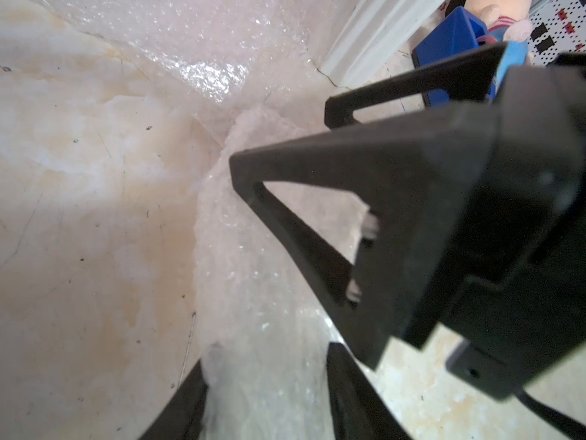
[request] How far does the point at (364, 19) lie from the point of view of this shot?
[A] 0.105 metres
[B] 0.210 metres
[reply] B
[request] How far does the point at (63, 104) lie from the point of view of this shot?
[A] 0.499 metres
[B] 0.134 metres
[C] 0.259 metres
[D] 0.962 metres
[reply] B
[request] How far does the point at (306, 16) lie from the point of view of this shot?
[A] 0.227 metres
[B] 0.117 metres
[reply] A
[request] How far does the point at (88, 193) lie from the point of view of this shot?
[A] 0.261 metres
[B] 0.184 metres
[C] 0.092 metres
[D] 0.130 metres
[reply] D
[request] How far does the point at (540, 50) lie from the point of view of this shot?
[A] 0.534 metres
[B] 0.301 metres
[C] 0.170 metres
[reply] A
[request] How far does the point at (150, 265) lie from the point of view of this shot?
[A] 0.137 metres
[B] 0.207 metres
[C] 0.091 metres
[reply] A
